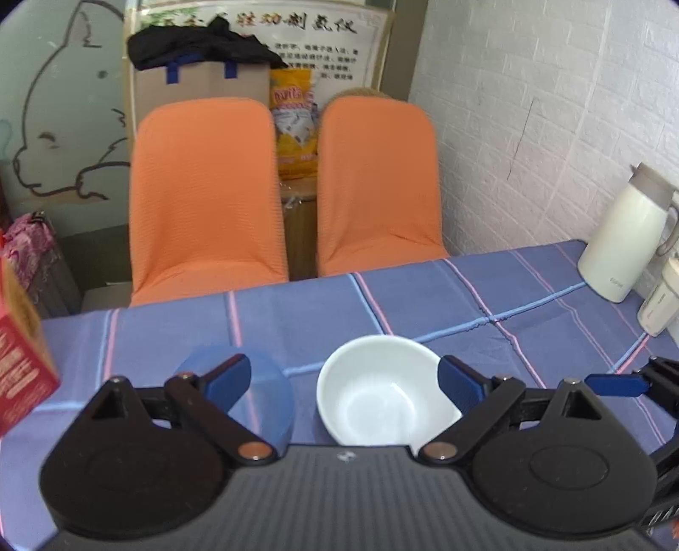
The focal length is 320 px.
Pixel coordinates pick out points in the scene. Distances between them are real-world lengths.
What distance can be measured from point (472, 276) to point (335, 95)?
95.3cm

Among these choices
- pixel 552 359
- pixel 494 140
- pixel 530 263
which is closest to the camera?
pixel 552 359

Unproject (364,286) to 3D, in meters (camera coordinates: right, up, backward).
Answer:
(0.017, -0.006, -0.380)

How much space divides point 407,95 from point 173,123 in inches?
36.72

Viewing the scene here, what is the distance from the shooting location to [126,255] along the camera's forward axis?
3.744 ft

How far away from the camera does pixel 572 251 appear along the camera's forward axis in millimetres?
549

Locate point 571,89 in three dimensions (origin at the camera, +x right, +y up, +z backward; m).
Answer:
(0.518, 0.451, -0.499)

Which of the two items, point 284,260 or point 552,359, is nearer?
point 552,359

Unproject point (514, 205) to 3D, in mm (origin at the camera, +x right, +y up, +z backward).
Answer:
(448, 210, -767)

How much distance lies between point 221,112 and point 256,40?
0.485m

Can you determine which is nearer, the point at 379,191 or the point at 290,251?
the point at 379,191

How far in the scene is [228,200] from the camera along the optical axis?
2.086 feet

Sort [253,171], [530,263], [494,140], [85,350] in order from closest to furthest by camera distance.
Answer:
1. [85,350]
2. [530,263]
3. [253,171]
4. [494,140]

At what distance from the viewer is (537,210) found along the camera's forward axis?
0.699m

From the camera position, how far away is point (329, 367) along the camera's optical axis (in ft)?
0.779

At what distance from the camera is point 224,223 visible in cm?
65.5

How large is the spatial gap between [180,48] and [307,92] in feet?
1.567

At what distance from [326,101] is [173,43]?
0.613 m

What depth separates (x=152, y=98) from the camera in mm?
654

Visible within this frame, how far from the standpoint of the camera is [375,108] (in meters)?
0.718

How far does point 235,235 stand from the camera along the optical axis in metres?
0.672

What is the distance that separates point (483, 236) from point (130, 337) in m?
0.921

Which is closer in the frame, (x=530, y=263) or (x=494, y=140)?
(x=530, y=263)
